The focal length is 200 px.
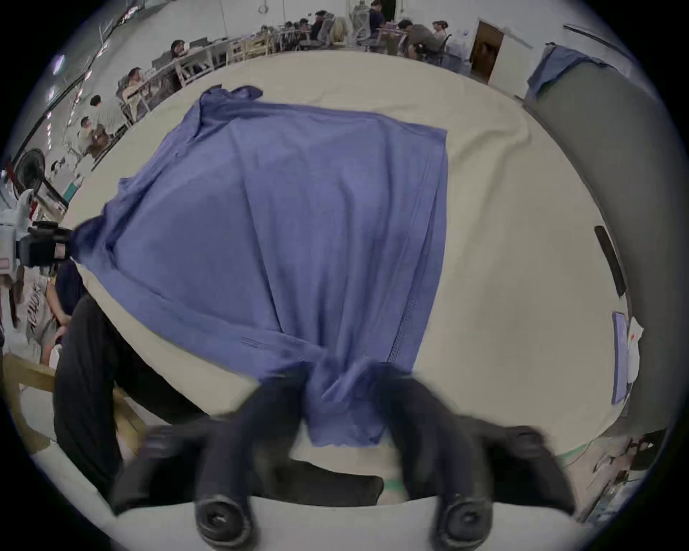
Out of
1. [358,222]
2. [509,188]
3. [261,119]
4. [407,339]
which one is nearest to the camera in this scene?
[407,339]

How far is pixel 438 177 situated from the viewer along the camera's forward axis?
19.9 centimetres

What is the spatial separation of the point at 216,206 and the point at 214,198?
0.014m

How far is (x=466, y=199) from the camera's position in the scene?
189 mm

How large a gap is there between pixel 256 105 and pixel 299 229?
33.0cm

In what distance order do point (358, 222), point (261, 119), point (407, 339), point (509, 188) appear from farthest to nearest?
point (261, 119), point (509, 188), point (358, 222), point (407, 339)

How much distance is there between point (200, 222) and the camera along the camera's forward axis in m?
0.173

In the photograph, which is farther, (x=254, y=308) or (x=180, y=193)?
(x=180, y=193)

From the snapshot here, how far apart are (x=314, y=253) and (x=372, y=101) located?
1.109ft

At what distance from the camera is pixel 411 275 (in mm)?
159

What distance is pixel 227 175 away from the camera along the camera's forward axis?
7.62 inches

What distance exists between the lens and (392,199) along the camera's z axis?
18.2 centimetres

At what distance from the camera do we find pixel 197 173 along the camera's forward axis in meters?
0.205

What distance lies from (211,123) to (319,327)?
1.417ft

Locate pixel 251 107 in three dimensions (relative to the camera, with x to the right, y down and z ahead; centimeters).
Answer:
(-17.7, -32.1, 27.4)

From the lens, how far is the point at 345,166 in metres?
0.200

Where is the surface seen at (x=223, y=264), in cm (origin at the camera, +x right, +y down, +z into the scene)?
(-10.9, -1.0, 16.5)

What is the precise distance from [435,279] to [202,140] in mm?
416

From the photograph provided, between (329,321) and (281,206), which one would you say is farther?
(281,206)

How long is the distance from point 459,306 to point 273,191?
0.667 ft

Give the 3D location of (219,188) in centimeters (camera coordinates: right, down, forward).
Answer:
(-13.8, -9.6, 18.6)

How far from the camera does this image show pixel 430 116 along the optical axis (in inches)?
10.76

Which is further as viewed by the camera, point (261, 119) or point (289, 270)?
point (261, 119)
